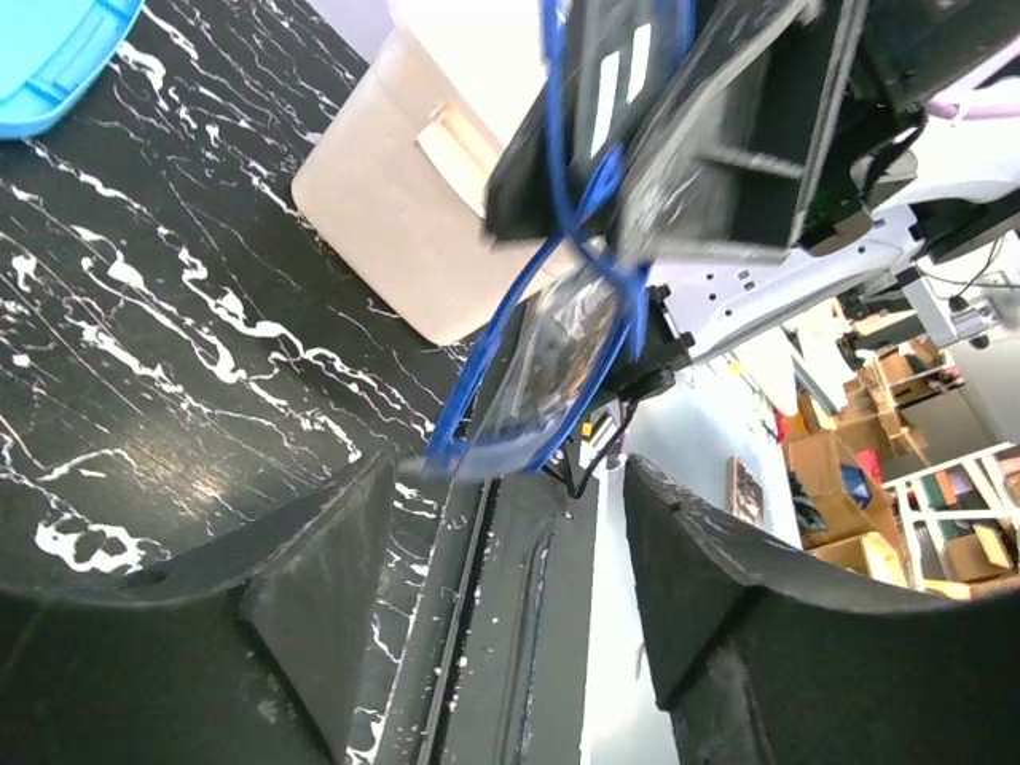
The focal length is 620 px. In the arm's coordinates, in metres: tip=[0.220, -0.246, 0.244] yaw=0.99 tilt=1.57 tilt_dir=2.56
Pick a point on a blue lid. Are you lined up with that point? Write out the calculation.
Blue lid: pixel (58, 43)
Spot straight below the gripper: (156, 670)
Gap right in the picture ≈ -0.189 m
Gap up in the picture ≈ 0.329 m
Picture right, in the arm's axes = (cos(yaw), sin(yaw)) = (cos(0.99), sin(0.99)) = (0.549, 0.836)
Picture up, in the arm's axes = (-sin(yaw), cos(yaw)) = (-0.836, 0.549)
Move = gap right × picture right + gap up × picture up = -0.189 × (0.549, 0.836) + 0.329 × (-0.836, 0.549) = (-0.379, 0.023) m
New position = tip + move = (0.220, -0.246) + (-0.379, 0.023) = (-0.159, -0.223) m
Distance to move = √((-0.379)² + 0.023²) = 0.380 m
Lined up (within 0.02 m)? 0.380 ≥ 0.02, so no
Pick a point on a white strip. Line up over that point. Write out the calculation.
White strip: pixel (611, 64)
Spot straight below the gripper: (156, 670)
Gap right in the picture ≈ -0.031 m, after correcting for the viewing angle (in raw pixels, the point is right of the landing spot)
Gap up in the picture ≈ 0.057 m
Picture right, in the arm's axes = (cos(yaw), sin(yaw)) = (cos(0.99), sin(0.99)) = (0.549, 0.836)
Picture up, in the arm's axes = (-sin(yaw), cos(yaw)) = (-0.836, 0.549)
Move = gap right × picture right + gap up × picture up = -0.031 × (0.549, 0.836) + 0.057 × (-0.836, 0.549) = (-0.065, 0.005) m
New position = tip + move = (0.220, -0.246) + (-0.065, 0.005) = (0.155, -0.241) m
Distance to move = √((-0.065)² + 0.005²) = 0.065 m
Lined up before moving (within 0.02 m)? 0.065 ≥ 0.02, so no
